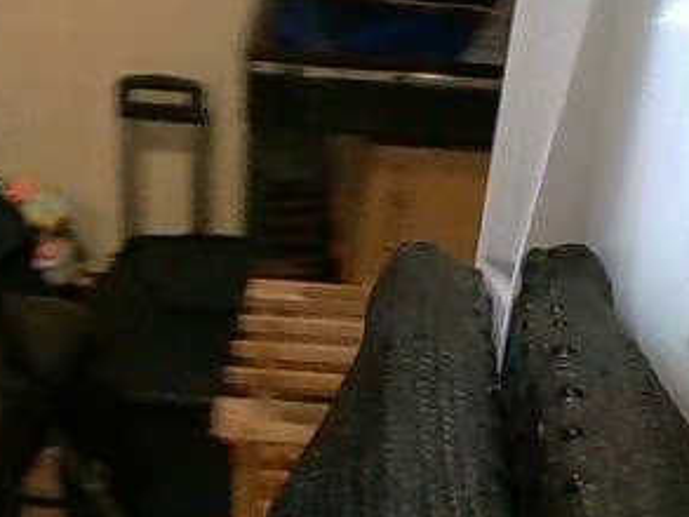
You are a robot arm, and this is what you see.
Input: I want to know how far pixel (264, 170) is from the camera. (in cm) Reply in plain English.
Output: Seen from the camera, pixel (264, 170) lies at a depth of 91.1 cm.
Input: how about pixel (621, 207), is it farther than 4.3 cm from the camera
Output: Yes.
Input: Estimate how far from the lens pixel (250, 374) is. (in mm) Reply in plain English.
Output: Pixel (250, 374) has a depth from the camera of 820 mm.
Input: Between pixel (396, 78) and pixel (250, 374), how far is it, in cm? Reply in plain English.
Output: The estimated distance from pixel (396, 78) to pixel (250, 374) is 29.7 cm.
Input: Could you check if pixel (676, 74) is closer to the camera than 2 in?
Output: No.
